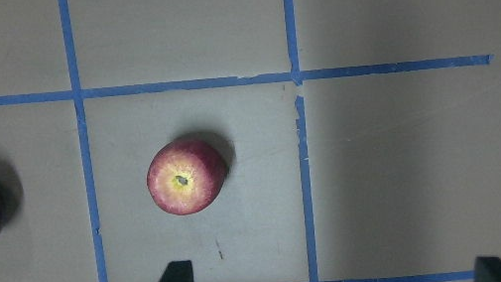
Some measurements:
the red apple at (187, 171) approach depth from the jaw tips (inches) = 11.1
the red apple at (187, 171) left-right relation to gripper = left
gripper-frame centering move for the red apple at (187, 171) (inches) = 4.7 left; 1.6 down
